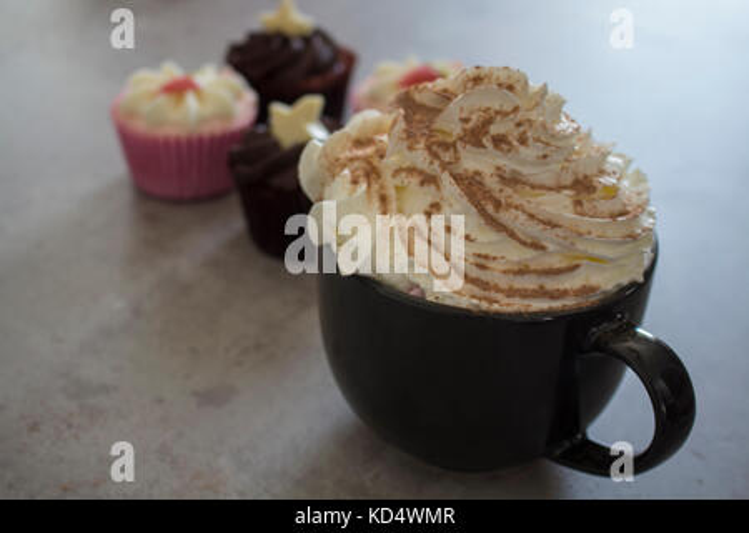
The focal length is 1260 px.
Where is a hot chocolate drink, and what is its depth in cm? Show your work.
Position in the image: (496, 185)
Edge pixels: (313, 142), (649, 249)
Span in pixels = √((649 − 313)² + (249 − 142)²) = 353 px
Physical span ≈ 12.0 cm
Depth = focal length × physical span / span in pixels = 1260 × 12.0 / 353 = 42.8 cm
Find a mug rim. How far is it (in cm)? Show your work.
Position in the image: (508, 315)
Edge pixels: (338, 275), (651, 275)
Span in pixels = 651 − 338 = 313 px
Physical span ≈ 10.1 cm
Depth = focal length × physical span / span in pixels = 1260 × 10.1 / 313 = 40.7 cm
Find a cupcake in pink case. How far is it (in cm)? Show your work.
Position in the image: (182, 129)
Edge pixels: (137, 185), (230, 69)
Span in pixels = √((230 − 137)² + (185 − 69)²) = 149 px
Physical span ≈ 7.3 cm
Depth = focal length × physical span / span in pixels = 1260 × 7.3 / 149 = 61.7 cm
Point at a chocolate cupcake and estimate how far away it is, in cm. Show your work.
Position in the image: (277, 170)
Edge pixels: (257, 244), (300, 99)
Span in pixels = √((300 − 257)² + (244 − 99)²) = 151 px
Physical span ≈ 6.9 cm
Depth = focal length × physical span / span in pixels = 1260 × 6.9 / 151 = 57.6 cm
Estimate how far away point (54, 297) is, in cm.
54.5
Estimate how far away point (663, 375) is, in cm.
40.1
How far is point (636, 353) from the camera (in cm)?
40.3
